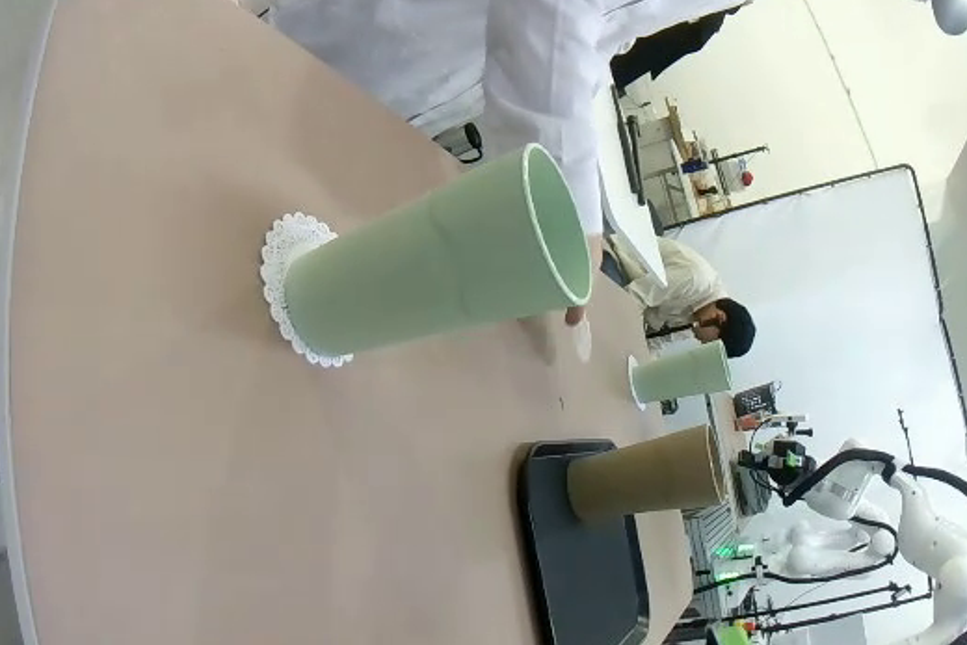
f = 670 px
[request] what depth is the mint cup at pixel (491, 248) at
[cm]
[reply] 30.7 cm
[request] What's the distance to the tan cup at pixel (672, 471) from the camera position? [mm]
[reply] 658 mm
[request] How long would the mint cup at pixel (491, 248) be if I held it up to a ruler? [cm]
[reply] 17.0 cm
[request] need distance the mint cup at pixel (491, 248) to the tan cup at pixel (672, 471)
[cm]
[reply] 40.7 cm
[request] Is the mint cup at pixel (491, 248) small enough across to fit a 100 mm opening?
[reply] Yes
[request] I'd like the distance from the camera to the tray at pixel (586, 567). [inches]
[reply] 27.9 in
